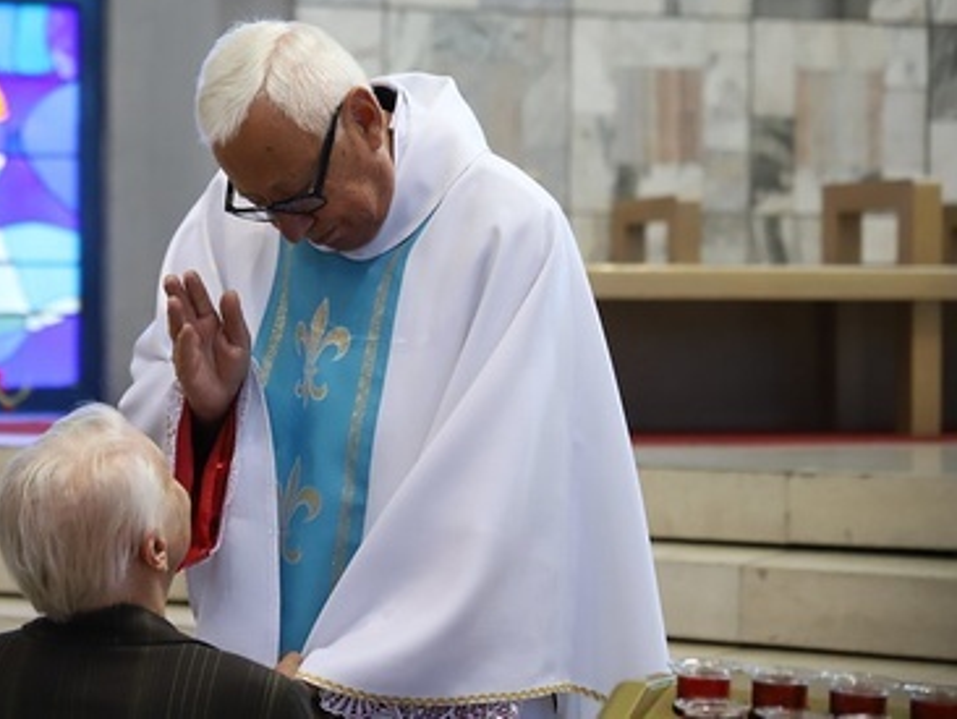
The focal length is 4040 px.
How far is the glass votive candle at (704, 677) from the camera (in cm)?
393.4
